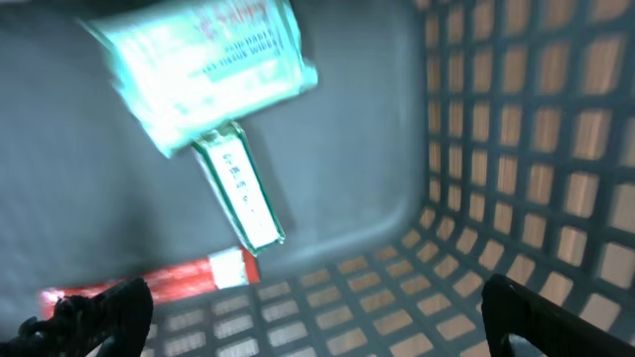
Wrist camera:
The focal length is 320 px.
For the teal packet at (x=223, y=154), the width is three centimetres.
Measured from the camera, the red packet at (x=223, y=271) is twenty-seven centimetres away.
